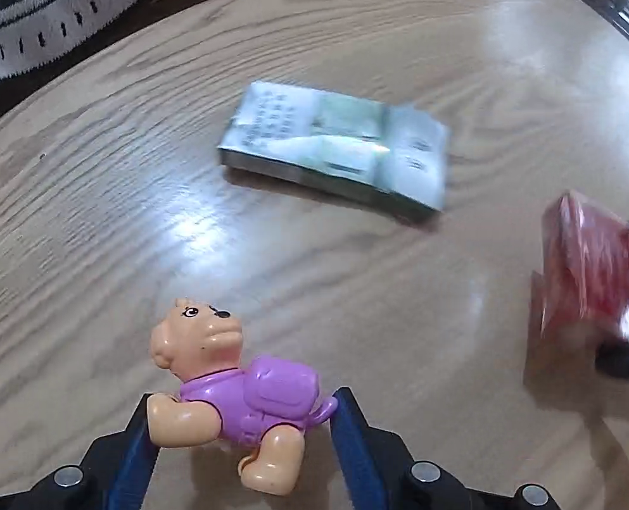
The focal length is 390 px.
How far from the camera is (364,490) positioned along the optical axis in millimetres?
77

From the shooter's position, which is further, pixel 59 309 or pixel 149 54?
pixel 149 54

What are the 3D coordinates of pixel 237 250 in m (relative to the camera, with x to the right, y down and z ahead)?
(-0.033, -0.002, 0.169)

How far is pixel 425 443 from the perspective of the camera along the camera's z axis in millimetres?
142

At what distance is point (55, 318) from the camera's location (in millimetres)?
150

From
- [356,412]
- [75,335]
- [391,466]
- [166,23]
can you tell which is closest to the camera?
[391,466]

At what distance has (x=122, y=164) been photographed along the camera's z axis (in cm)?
18.4

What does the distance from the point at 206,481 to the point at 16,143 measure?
23.0 centimetres

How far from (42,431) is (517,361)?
0.220 metres

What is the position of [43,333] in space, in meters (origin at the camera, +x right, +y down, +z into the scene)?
(-0.125, 0.034, 0.146)

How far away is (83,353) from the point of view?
14.5cm

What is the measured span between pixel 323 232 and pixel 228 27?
0.557ft

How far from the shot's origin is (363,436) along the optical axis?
0.089 metres

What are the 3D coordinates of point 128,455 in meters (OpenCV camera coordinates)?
(-0.042, 0.046, 0.074)

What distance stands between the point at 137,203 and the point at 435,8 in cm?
27.6

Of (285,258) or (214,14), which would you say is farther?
(214,14)

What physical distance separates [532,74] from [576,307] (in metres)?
0.216

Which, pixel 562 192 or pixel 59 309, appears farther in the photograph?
pixel 562 192

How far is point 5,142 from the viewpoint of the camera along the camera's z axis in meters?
0.190

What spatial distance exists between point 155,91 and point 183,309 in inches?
6.27

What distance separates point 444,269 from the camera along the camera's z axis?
0.566 ft

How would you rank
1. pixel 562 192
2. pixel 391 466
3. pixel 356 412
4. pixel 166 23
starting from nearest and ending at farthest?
pixel 391 466 < pixel 356 412 < pixel 562 192 < pixel 166 23

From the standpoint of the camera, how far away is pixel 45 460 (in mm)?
123
